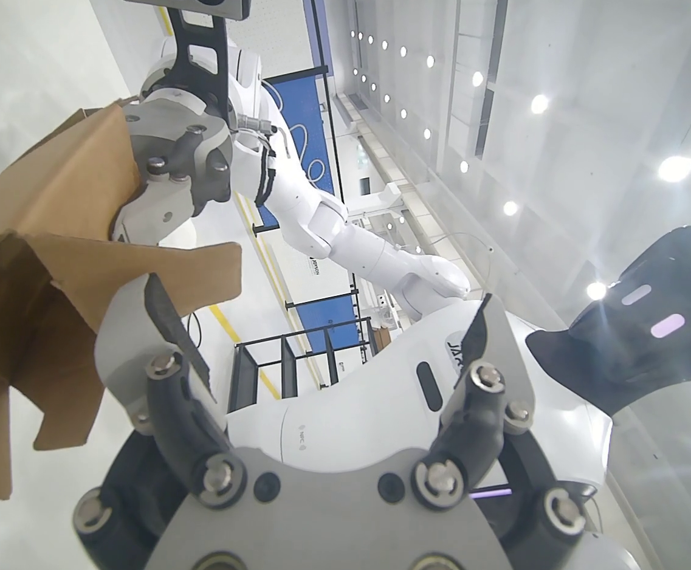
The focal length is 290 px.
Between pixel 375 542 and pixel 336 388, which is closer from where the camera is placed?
pixel 375 542

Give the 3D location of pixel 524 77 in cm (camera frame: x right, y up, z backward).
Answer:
(219.8, 253.6, -345.0)

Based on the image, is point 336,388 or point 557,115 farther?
point 557,115

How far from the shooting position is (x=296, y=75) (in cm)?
239.2

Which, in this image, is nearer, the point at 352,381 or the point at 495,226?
the point at 352,381

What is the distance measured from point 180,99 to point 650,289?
526mm

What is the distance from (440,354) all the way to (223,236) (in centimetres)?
254.1

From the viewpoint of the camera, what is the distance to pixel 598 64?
2678mm

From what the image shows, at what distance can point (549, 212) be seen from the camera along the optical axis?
373.3 cm

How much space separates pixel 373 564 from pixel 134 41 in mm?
2580

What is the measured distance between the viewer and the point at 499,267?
4.71 m

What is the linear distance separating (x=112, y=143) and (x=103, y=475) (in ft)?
1.24

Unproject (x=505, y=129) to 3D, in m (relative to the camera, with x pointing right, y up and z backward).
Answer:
(2.194, 2.136, -3.949)

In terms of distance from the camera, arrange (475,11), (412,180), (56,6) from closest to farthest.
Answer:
(56,6) → (475,11) → (412,180)

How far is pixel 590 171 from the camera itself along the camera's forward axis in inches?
122.99

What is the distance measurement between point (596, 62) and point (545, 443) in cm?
401.8

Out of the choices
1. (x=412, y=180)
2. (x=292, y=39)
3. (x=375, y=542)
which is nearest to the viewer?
(x=375, y=542)

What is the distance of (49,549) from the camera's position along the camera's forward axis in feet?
0.70

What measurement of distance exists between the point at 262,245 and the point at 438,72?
414.7 centimetres

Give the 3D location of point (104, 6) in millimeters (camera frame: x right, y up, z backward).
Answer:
(-1325, 1542, -1374)

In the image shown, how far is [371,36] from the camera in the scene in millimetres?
5773

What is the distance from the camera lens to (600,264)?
3336mm

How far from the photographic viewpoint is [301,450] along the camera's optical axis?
42.9 centimetres
